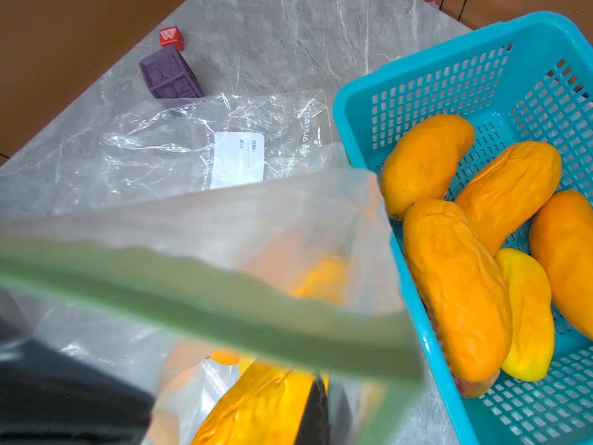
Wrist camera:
Given the location of the basket near 522,75, the move that brings the small red block near 169,35 there in camera terms is 0.476 m to the right, 0.116 m down and 0.109 m back.
Left/right direction to push the purple cube near 169,77 to the basket near 522,75: right.
